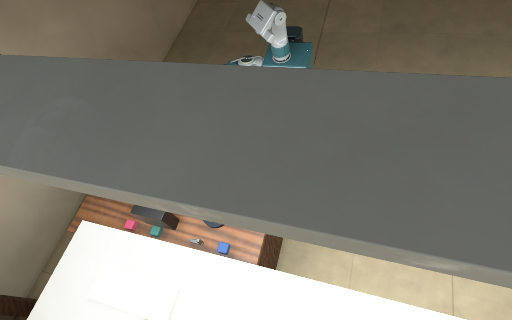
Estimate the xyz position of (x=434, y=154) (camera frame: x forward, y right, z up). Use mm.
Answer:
(247, 149, 5)

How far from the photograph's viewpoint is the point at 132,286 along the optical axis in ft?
4.446

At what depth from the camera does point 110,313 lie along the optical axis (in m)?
1.335

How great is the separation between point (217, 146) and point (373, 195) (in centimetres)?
15.1

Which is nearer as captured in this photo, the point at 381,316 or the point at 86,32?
the point at 381,316

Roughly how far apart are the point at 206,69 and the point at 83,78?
176 millimetres

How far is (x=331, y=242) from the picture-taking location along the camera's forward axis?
0.805 ft

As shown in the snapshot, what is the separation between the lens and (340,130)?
27.7cm

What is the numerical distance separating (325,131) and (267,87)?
3.39 inches

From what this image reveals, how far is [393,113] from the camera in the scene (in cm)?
27.5

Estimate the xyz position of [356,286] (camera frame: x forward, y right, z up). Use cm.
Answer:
(194.5, 66.0, -83.1)

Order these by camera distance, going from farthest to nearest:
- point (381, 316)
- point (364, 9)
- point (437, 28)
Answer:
point (364, 9), point (437, 28), point (381, 316)

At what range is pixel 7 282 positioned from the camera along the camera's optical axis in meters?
2.209

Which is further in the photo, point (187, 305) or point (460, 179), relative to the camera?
point (187, 305)

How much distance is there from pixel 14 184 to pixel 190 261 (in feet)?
5.503

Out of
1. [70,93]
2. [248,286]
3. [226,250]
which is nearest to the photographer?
[70,93]

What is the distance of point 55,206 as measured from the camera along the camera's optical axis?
249.3 cm

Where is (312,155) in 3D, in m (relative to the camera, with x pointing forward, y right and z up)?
(0.269, 0.051, 0.004)

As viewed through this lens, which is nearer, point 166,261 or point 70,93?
point 70,93

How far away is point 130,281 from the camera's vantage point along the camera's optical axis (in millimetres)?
1369

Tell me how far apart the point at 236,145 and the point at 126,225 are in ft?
4.797

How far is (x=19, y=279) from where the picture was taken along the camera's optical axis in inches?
90.20

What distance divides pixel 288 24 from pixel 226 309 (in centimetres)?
314.7
